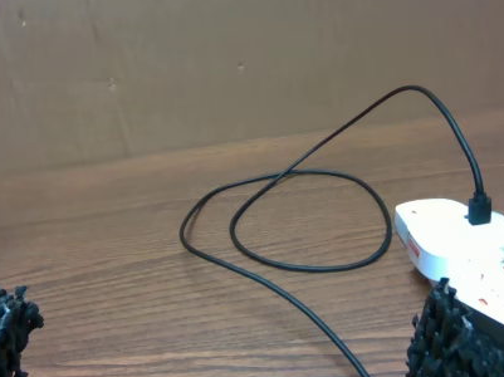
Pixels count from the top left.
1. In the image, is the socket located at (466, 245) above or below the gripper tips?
above
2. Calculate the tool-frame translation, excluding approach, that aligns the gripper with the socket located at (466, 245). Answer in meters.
0.169 right and 0.100 down
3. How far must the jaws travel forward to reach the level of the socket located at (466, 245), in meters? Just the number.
0.162
